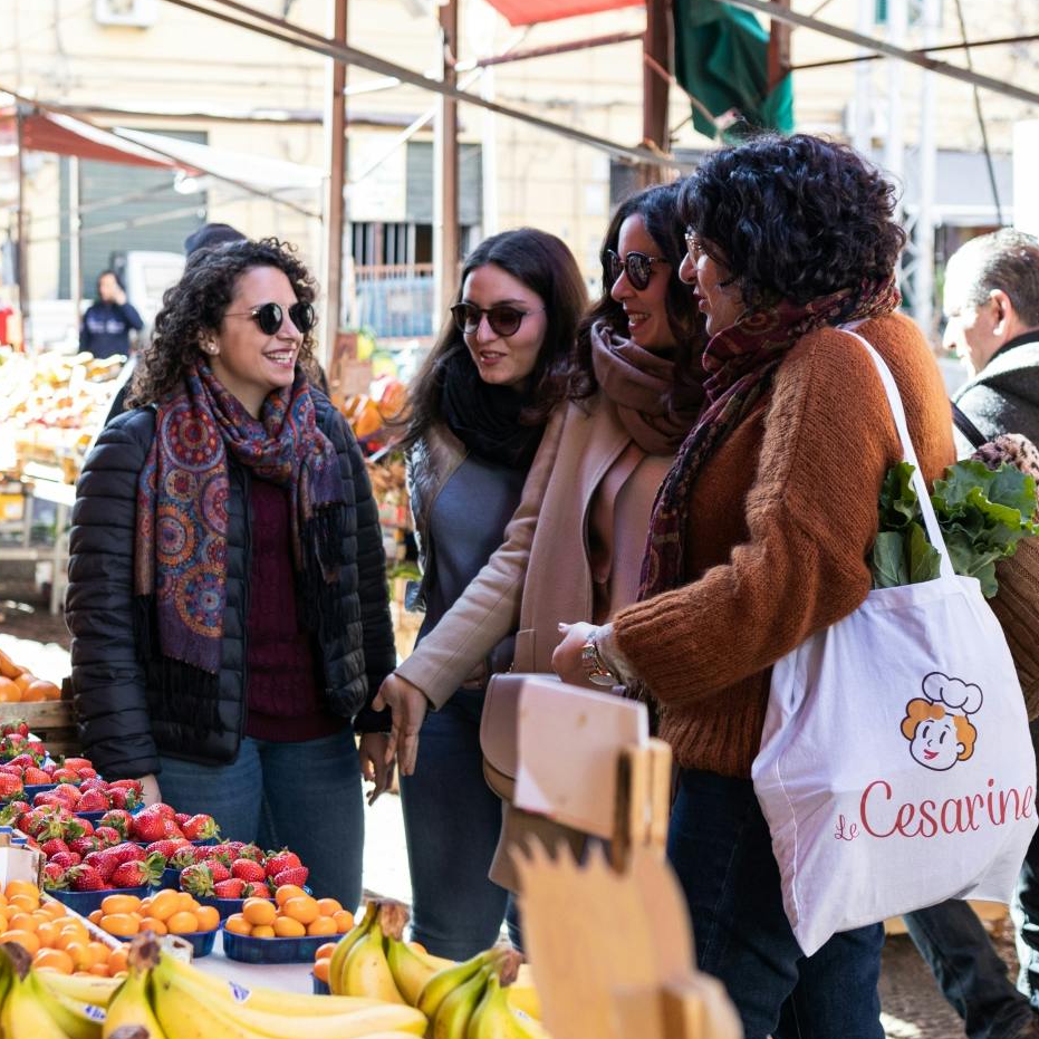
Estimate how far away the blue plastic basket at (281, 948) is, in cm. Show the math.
Edge pixels: (221, 933), (339, 940)
Real size ≈ 15.3 cm
Size in the image = √((339 - 221)² + (940 - 933)²) = 118 px
Focal length ≈ 1990 px
Depth = focal length · real size / size in the image = 1990 · 15.3 / 118 = 258.0 cm
